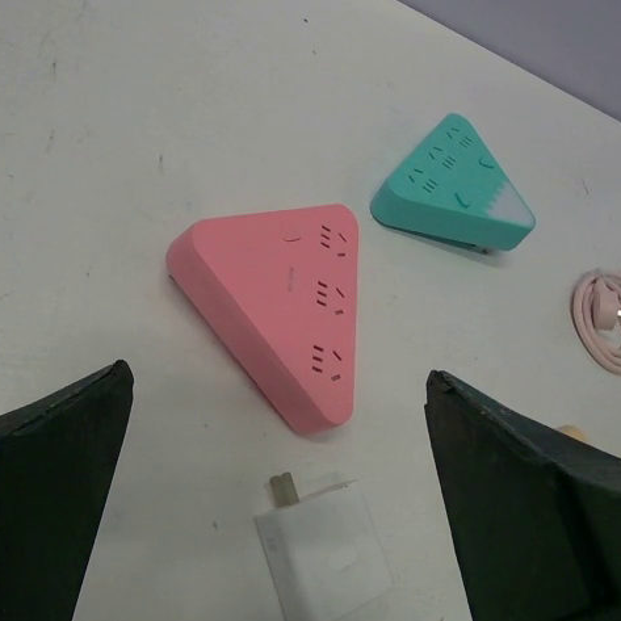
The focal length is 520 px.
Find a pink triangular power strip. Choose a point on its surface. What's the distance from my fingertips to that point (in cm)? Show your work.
Where the fingertips would meet: at (276, 379), depth ≈ 14.9 cm
Pink triangular power strip: at (268, 276), depth ≈ 28.2 cm
Forward = object depth - fingertip depth = 28.2 - 14.9 = 13.3 cm
Right of the fingertips ≈ -1.0 cm
Down from the fingertips ≈ -4.1 cm
Straight-line distance = sqrt(forward^2 + right^2 + down^2) = sqrt(13.3^2 + (-1.0)^2 + (-4.1)^2) = 14.0 cm
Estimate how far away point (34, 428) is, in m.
0.095
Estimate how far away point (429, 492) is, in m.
0.328
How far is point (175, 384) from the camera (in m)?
0.277
